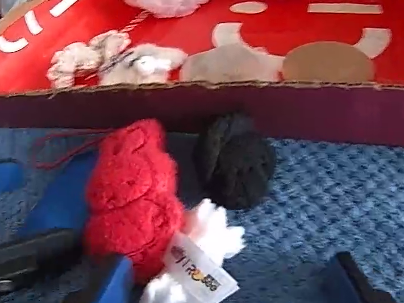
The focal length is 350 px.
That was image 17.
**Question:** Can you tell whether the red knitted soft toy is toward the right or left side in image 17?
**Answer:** left

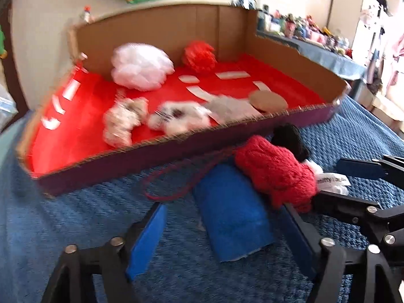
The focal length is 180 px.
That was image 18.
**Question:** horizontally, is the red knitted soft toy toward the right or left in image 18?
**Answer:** right

